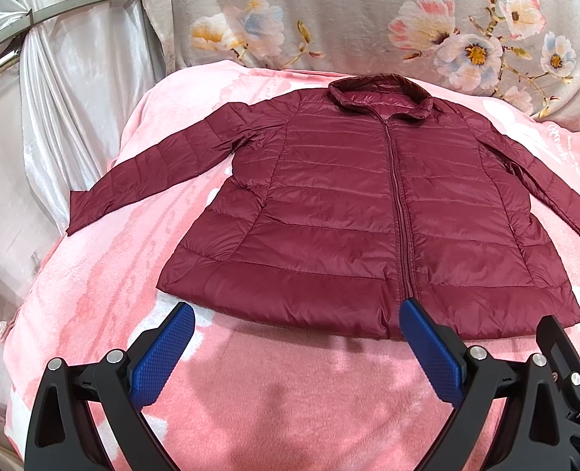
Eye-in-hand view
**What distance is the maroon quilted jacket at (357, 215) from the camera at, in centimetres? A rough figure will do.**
roughly 30 cm

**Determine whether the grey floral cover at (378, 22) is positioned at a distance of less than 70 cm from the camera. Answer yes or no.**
yes

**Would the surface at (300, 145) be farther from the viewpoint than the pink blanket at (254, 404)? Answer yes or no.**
yes

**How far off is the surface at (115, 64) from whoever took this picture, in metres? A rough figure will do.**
roughly 0.41 m

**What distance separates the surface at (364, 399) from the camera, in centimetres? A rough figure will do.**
roughly 19 cm

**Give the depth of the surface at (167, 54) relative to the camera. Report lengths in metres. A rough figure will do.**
roughly 0.49 m

